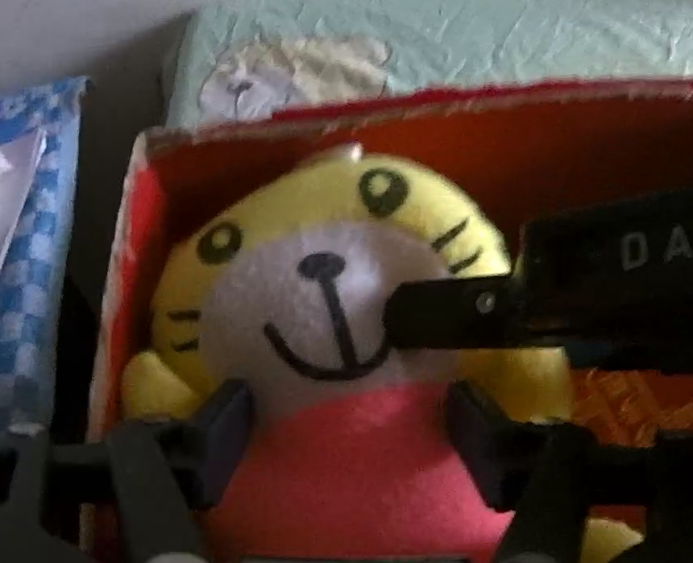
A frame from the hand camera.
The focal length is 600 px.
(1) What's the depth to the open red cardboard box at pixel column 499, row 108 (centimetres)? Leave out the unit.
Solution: 20.5
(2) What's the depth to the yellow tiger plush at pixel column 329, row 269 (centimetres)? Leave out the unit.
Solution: 15.8
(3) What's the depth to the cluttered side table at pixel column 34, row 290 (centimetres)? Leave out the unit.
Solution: 34.6
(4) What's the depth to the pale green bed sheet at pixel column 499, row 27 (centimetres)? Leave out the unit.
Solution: 46.2
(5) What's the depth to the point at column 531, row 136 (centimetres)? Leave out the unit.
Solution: 21.5
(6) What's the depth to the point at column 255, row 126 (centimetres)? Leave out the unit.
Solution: 20.6
